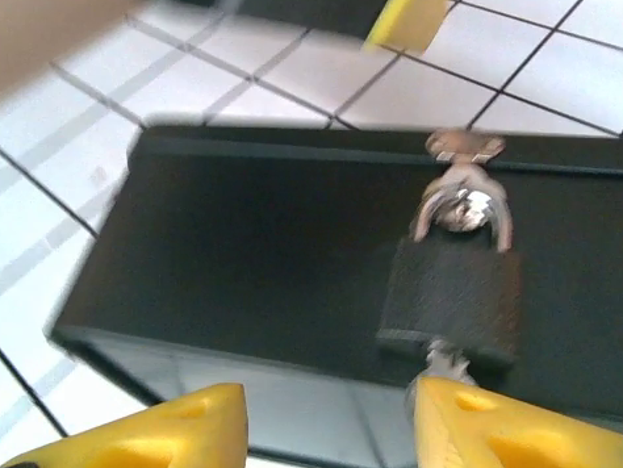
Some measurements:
From the camera, how far is the small silvery fitting at (464, 146) (mm)? Roughly is fine. 160 millimetres
From the camera, how far is the key at (440, 356) (mm)? Roughly is fine. 123 millimetres
From the camera, how far is the padlock at (448, 297) (mm)? Roughly is fine. 124 millimetres
From the camera, how far is the spot at (49, 8) (mm)? Roughly is fine. 567 millimetres
From the camera, how far is the spot at (326, 442) (mm)? Roughly is fine. 217 millimetres
From the camera, how far is the spot at (561, 186) (mm)? Roughly is fine. 152 millimetres
